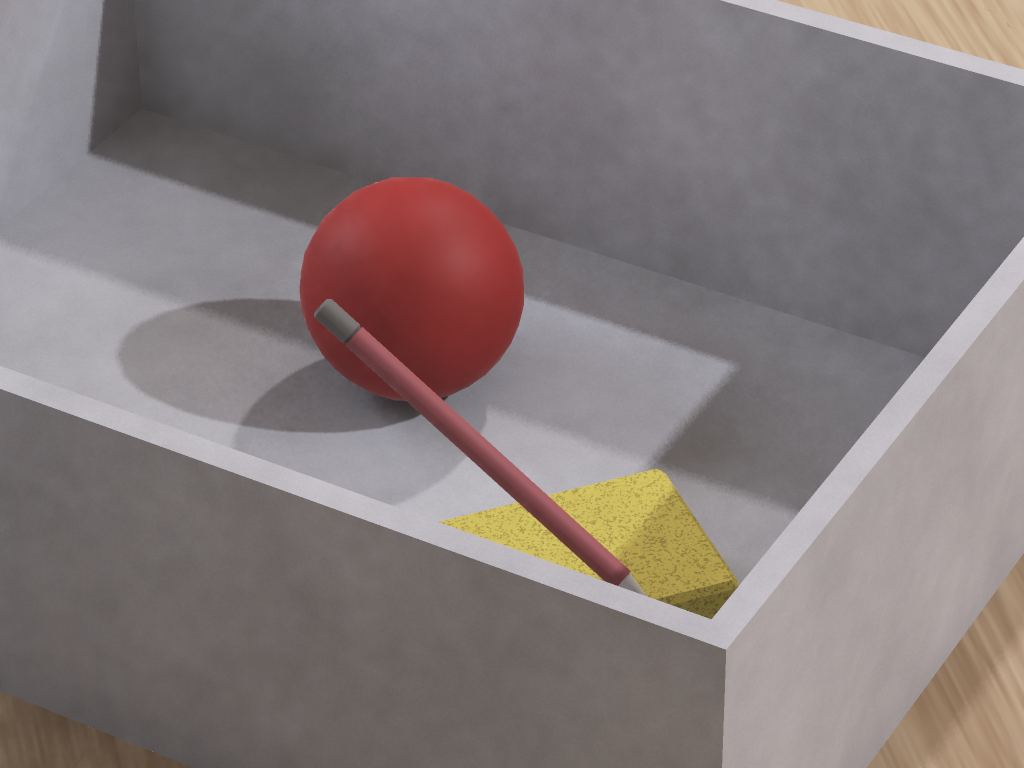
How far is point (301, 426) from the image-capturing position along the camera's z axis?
1.271 m

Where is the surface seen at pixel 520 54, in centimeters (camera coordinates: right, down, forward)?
(0.3, -11.4, 131.9)

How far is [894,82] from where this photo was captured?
124.4cm

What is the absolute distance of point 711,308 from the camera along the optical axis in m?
1.323

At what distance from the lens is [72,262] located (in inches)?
53.08

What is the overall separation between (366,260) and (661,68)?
0.426ft

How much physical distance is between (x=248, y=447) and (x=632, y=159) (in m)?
0.171

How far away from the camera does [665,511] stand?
1.182 metres

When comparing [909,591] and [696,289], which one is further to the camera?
[696,289]

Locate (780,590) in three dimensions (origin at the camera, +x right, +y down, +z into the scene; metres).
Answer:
(0.072, 0.055, 1.024)

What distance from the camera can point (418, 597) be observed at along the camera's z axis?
105.0cm

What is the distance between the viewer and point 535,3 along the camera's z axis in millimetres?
1304

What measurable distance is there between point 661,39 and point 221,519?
291 mm

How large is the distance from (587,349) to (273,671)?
0.805 feet

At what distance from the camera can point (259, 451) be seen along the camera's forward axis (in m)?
1.260

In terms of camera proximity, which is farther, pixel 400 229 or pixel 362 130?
pixel 362 130

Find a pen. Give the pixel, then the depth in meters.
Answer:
(475, 446), 1.144 meters
